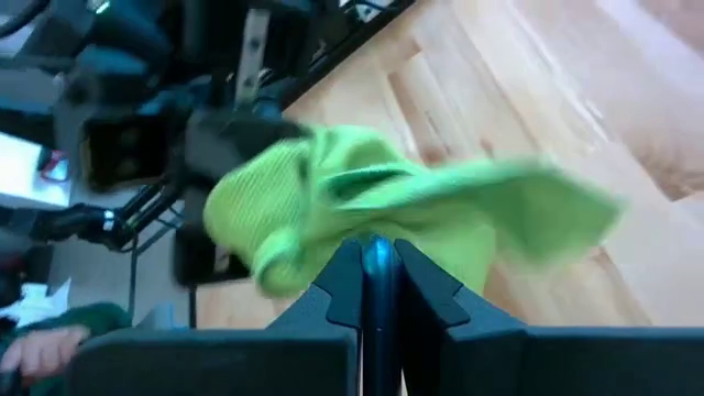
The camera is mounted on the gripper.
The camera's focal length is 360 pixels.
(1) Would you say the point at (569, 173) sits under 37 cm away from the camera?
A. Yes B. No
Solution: A. Yes
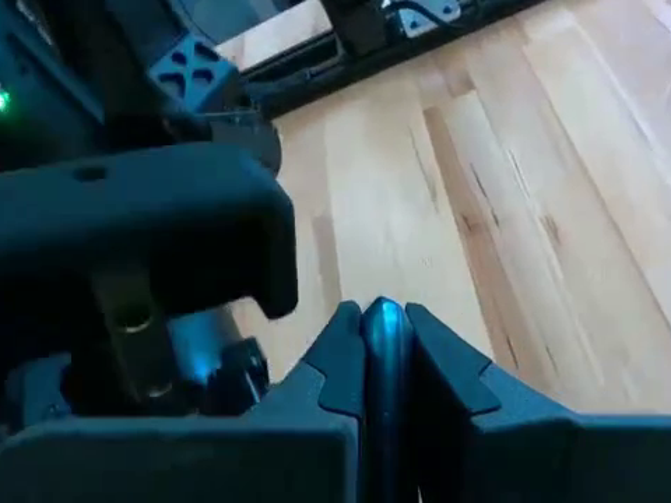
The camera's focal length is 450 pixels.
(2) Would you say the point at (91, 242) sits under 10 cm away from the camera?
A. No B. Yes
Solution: B. Yes
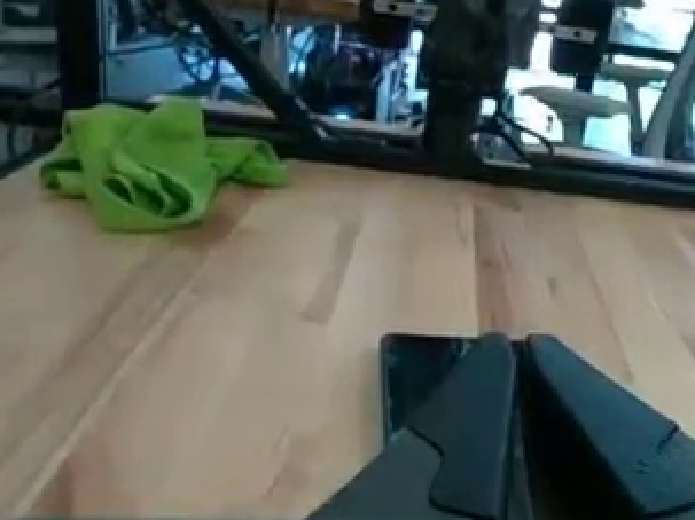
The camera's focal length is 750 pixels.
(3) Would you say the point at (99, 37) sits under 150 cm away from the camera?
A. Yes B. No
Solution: A. Yes
